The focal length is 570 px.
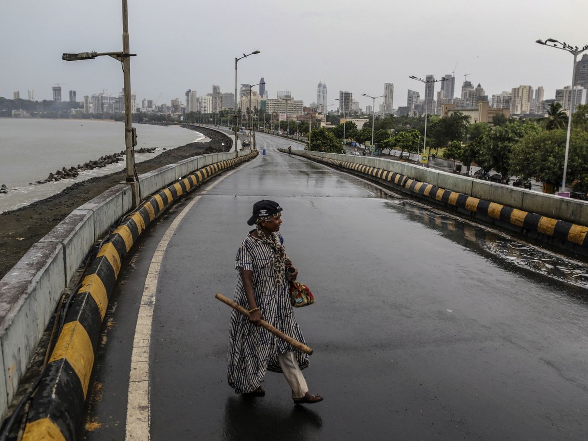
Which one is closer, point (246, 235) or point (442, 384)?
point (442, 384)

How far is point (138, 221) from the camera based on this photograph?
10537mm

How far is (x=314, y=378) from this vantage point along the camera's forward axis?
4717mm

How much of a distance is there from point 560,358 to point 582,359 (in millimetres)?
205

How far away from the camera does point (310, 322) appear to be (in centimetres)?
599

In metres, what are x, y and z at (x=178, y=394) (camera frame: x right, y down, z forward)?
(-0.88, 1.32, 4.36)

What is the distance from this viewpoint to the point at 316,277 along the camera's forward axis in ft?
25.5

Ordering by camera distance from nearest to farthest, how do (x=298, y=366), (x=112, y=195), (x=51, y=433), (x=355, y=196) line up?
1. (x=51, y=433)
2. (x=298, y=366)
3. (x=112, y=195)
4. (x=355, y=196)

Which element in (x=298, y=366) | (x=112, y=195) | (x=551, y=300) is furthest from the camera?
(x=112, y=195)

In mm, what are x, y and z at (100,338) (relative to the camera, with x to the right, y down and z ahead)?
(-1813, 1099, 5362)

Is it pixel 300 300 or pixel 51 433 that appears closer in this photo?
pixel 51 433

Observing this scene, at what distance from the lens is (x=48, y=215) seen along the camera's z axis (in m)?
20.1

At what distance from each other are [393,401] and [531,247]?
6.67 m

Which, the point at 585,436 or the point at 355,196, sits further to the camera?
the point at 355,196

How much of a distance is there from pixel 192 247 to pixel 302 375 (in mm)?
5446

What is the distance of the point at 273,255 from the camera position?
4.39 m

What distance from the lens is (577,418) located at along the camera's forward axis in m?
4.17

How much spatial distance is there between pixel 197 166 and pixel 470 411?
20942 millimetres

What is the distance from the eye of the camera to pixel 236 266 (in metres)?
4.31

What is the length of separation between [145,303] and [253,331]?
257 centimetres

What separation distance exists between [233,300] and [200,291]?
2.47 metres

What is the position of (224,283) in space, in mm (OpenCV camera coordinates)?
(-894, 811, 7338)

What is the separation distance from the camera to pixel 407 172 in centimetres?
2113
